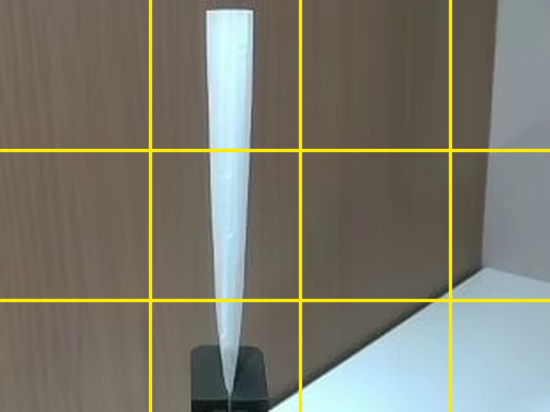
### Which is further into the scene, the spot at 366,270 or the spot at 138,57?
the spot at 366,270

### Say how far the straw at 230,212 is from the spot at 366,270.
53.3 cm

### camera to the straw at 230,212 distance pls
15.4 cm

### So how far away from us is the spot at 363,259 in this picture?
66.5 cm

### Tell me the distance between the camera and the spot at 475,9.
74.1 cm

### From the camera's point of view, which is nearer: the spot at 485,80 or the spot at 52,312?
the spot at 52,312

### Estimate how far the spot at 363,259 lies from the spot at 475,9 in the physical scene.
28.9 cm

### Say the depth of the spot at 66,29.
37.7 cm

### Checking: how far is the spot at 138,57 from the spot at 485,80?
48.9 cm

